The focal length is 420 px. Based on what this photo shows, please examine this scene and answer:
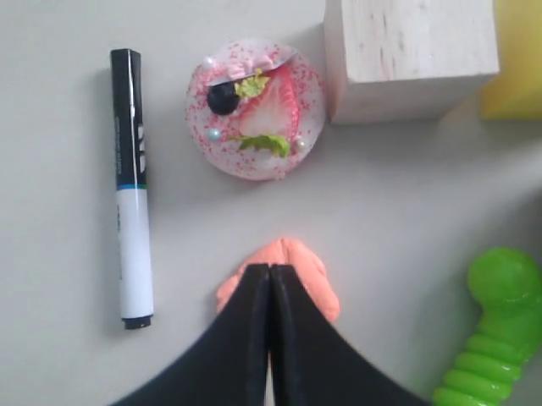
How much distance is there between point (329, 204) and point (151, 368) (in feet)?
0.408

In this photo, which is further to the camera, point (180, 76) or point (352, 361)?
point (180, 76)

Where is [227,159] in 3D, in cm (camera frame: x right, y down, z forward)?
(-1.9, -1.1, 19.1)

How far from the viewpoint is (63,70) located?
0.237 meters

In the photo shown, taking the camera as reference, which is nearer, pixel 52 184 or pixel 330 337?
pixel 330 337

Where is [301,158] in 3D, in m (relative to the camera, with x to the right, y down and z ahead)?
(0.015, -0.012, 0.194)

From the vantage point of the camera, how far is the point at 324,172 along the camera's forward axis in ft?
0.734

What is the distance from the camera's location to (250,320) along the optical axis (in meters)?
0.084

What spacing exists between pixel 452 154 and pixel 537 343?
3.79 inches

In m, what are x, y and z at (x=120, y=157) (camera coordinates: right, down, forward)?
(-0.077, -0.014, 0.215)

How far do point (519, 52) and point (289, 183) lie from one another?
0.121 m

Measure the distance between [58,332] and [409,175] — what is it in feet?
0.660

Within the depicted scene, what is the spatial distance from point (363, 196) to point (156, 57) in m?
0.139

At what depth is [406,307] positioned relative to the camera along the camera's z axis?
213 millimetres

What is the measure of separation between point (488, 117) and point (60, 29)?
0.241 m

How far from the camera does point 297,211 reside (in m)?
0.222

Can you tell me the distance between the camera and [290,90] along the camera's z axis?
17.9cm

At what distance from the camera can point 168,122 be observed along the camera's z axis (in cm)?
23.1

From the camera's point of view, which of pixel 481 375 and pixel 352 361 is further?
pixel 481 375

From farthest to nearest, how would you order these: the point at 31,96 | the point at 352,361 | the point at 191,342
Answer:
1. the point at 31,96
2. the point at 191,342
3. the point at 352,361

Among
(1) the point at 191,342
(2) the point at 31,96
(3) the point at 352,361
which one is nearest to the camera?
(3) the point at 352,361

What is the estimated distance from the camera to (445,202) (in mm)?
219

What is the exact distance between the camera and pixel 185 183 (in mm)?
226
